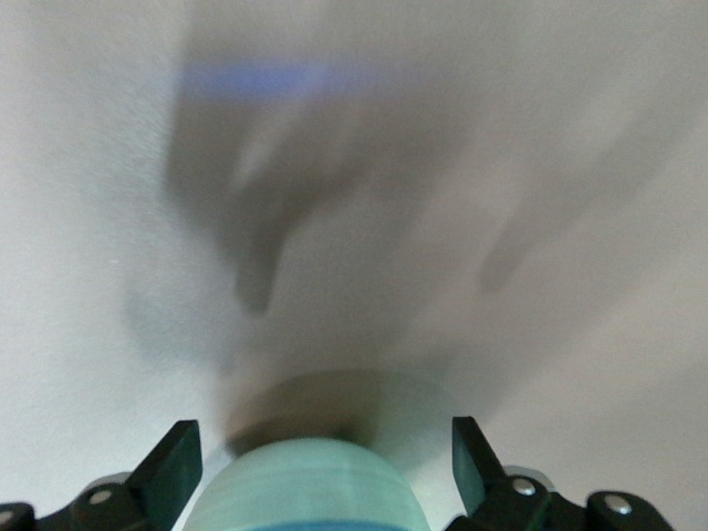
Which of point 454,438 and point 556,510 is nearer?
point 556,510

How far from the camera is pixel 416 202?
0.485ft

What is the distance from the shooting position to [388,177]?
0.461ft

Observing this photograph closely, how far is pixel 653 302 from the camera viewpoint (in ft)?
0.627

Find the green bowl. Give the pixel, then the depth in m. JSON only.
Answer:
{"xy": [304, 477], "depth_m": 0.191}

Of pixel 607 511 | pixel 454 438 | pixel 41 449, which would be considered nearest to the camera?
pixel 607 511

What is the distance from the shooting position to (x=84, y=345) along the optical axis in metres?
0.177

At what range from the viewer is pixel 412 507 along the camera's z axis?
20.6cm

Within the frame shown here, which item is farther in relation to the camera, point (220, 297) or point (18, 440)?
point (18, 440)

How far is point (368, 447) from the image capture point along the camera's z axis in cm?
24.9

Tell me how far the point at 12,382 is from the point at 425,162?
19.9 centimetres

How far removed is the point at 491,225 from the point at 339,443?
0.459ft

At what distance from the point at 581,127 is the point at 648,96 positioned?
0.068 feet

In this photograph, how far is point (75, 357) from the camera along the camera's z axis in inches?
7.12

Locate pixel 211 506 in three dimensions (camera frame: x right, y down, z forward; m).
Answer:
(-0.065, 0.107, 0.190)

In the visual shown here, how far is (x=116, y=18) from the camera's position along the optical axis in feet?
0.348

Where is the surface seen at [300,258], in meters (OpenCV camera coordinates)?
(-0.021, -0.003, 0.158)

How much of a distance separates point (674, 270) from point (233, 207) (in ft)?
0.592
